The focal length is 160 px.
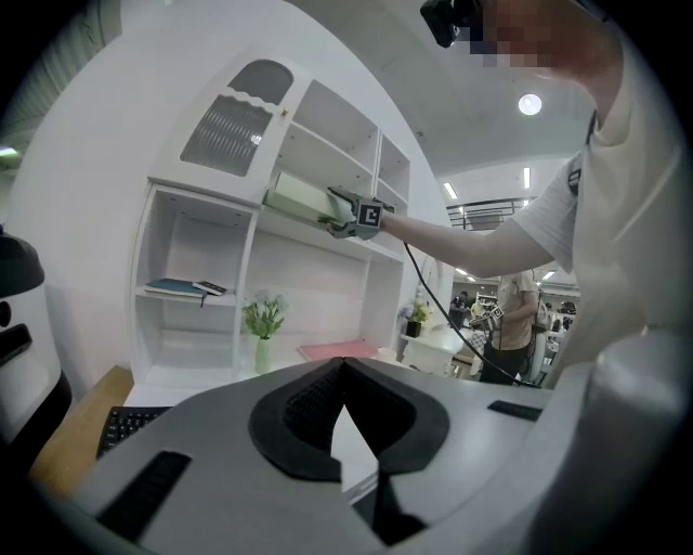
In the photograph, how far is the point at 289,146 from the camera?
1.641 ft

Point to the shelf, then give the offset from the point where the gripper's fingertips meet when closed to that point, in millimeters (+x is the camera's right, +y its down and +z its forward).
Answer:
[304, 229], offset (-136, -217, 412)

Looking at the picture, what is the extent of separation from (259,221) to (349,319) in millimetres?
682

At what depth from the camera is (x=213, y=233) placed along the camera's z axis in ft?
1.565

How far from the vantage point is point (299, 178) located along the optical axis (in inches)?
26.15

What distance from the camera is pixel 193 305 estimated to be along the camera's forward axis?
1.481 feet

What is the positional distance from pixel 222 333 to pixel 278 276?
31.6cm

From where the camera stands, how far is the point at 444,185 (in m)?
4.055

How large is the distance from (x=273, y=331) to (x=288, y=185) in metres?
0.419

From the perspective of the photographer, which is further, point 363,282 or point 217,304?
point 363,282

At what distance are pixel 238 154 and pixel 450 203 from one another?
5436mm

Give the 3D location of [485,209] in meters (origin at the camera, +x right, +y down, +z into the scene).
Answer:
(3.627, -1.757, 3.211)

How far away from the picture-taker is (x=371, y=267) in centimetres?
97.2

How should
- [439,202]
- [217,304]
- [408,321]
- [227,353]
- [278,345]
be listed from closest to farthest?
[217,304], [227,353], [278,345], [408,321], [439,202]

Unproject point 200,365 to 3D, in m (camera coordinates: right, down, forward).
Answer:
(-0.460, 0.282, 0.391)

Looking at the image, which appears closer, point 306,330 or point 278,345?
point 278,345

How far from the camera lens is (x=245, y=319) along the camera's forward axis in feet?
1.515

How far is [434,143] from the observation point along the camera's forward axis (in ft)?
11.623
